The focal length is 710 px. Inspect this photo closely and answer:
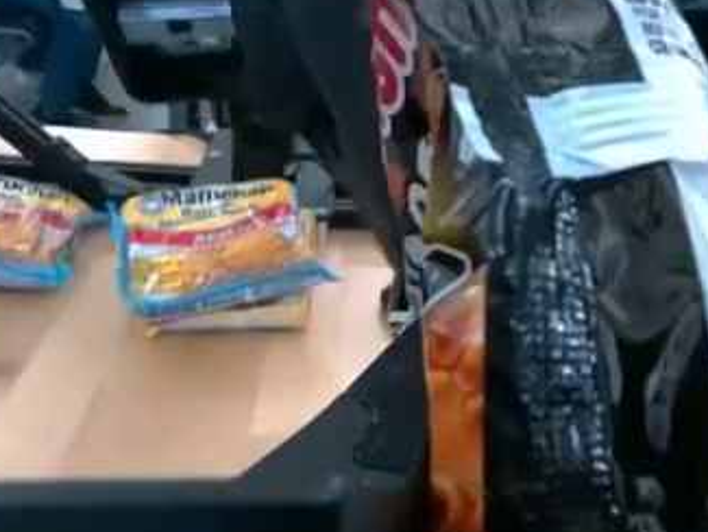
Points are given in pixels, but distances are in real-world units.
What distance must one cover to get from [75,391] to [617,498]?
0.430m

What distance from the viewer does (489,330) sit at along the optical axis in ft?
0.228

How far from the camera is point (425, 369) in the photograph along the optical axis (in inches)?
3.09

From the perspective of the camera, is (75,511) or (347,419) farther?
(347,419)

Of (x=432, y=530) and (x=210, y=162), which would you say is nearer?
(x=432, y=530)

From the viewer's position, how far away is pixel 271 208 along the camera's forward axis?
1.689ft

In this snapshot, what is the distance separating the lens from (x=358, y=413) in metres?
0.073

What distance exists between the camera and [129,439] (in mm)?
414

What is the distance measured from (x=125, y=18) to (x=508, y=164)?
0.152m

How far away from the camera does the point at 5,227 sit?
0.525 metres

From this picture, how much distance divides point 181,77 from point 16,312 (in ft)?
1.179

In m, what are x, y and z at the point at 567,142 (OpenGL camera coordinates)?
(0.022, 0.013, -0.071)

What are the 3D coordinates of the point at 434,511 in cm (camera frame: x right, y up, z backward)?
(0.8, -2.4, -7.1)

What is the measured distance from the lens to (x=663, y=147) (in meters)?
0.069

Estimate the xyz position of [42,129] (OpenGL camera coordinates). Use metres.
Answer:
(-0.247, 0.110, -0.600)

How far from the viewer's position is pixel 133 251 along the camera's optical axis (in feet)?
1.603

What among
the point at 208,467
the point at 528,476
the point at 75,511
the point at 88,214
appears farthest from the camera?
the point at 88,214

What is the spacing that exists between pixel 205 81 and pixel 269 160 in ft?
1.349

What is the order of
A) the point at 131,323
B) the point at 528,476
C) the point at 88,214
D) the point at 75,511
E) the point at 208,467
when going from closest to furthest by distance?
the point at 75,511, the point at 528,476, the point at 208,467, the point at 131,323, the point at 88,214

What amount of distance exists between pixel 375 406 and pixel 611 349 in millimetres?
24

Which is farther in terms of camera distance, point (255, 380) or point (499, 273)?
point (255, 380)

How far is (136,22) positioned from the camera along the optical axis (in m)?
0.194
